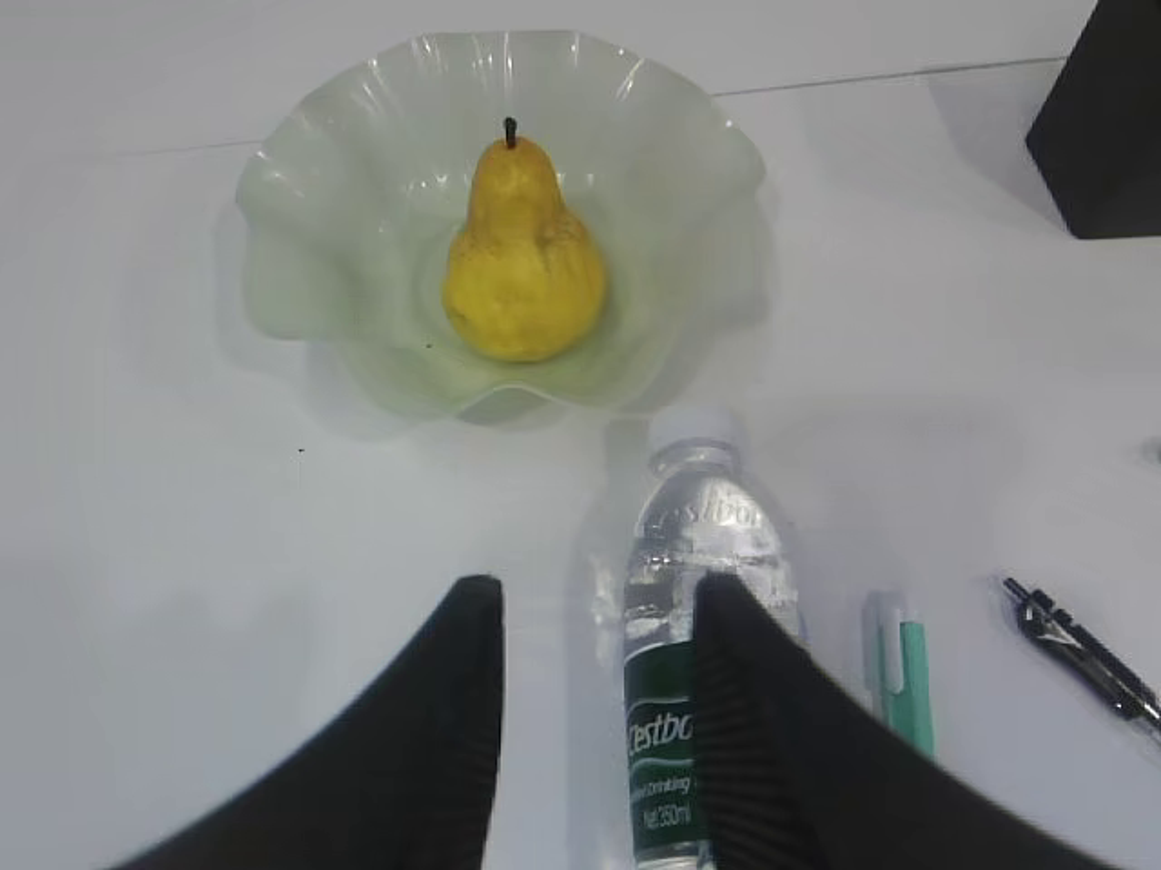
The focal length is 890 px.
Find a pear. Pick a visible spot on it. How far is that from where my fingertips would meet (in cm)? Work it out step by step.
Where the fingertips would meet: pixel (598, 640), depth ≈ 12.0 cm
Pear: pixel (521, 274), depth ≈ 34.0 cm
Ahead = object depth − fingertip depth = 34.0 − 12.0 = 22.0 cm
Right of the fingertips ≈ -2.5 cm
Down from the fingertips ≈ -8.2 cm
Straight-line distance = √(ahead² + right² + down²) = √(22.0² + (-2.5)² + (-8.2)²) = 23.6 cm
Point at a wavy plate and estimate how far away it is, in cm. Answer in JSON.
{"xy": [327, 200], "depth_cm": 39.7}
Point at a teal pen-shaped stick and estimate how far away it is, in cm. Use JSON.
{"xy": [898, 669], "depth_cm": 30.9}
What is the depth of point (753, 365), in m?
0.392
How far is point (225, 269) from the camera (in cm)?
42.2
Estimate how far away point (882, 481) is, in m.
0.361
